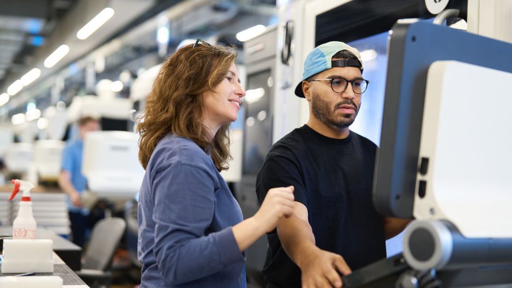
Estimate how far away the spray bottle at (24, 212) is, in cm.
201.4
